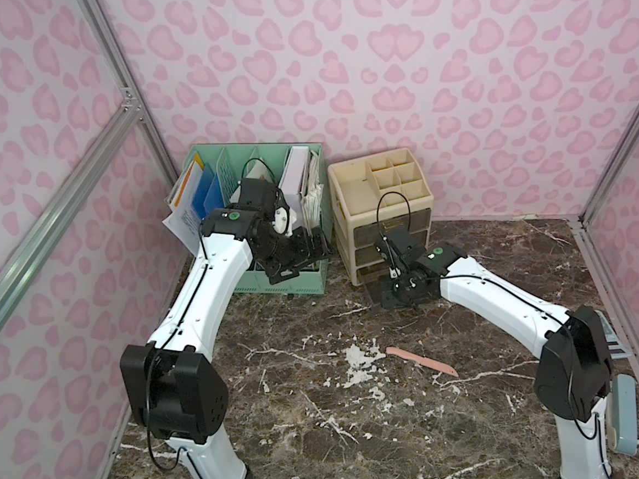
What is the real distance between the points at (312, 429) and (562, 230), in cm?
89.0
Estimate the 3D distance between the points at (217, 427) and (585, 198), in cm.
115.7
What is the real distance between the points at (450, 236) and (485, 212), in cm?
15.7
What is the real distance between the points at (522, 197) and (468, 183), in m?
0.179
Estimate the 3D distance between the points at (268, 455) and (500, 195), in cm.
91.5
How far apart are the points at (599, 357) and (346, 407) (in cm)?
53.2
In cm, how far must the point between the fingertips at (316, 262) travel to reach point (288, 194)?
20.0
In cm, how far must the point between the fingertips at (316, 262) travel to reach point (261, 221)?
24.4
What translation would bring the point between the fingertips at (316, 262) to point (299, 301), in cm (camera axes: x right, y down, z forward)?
-7.1, 10.6, 21.0
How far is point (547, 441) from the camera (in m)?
0.835
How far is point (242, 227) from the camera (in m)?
0.587
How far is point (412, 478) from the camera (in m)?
0.795
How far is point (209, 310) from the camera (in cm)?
50.3
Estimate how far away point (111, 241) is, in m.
0.906
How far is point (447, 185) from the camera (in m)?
1.185
